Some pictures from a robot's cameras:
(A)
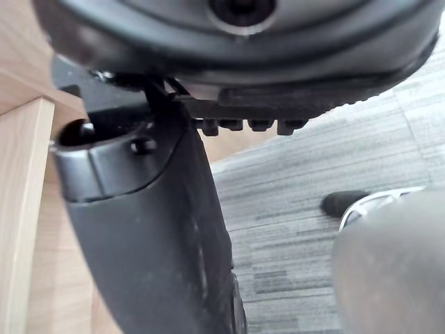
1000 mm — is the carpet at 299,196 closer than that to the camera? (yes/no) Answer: Yes
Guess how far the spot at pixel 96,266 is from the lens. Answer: Approximately 61 mm.
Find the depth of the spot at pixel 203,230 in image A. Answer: Roughly 70 mm from the viewpoint.
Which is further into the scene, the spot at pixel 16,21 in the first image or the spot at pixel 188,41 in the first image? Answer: The spot at pixel 16,21 in the first image, I'd say.
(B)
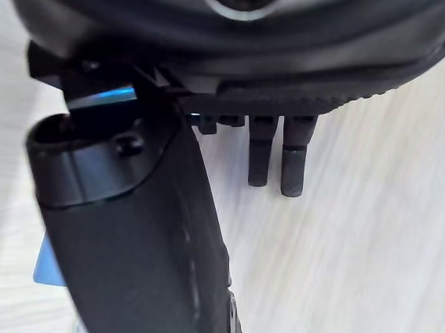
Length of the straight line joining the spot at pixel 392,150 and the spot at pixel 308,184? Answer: About 51 mm, straight-line.
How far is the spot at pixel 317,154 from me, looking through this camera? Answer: Close to 157 mm.
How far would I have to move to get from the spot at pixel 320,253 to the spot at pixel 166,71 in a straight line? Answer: 148 mm or so.
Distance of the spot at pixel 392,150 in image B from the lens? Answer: 137 mm from the camera.
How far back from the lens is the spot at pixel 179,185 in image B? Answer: That's 61 mm.
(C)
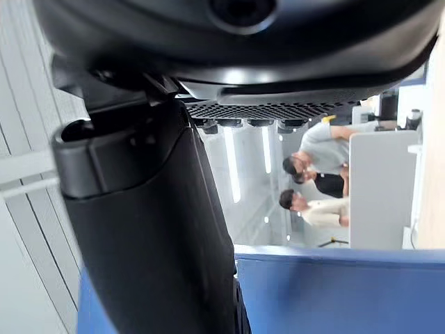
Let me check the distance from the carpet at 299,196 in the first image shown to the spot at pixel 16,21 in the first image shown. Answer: Estimated: 589 mm.
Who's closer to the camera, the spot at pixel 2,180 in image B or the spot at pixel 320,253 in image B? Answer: Closer: the spot at pixel 320,253 in image B
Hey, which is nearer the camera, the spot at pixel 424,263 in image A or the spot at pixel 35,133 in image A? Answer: The spot at pixel 424,263 in image A is nearer the lens.
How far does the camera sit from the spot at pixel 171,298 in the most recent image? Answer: Depth: 63 mm.
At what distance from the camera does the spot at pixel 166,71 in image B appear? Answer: 56 mm from the camera.
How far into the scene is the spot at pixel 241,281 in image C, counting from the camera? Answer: That's 150 mm.
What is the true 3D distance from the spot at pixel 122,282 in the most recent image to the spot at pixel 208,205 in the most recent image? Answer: I get 34 mm.
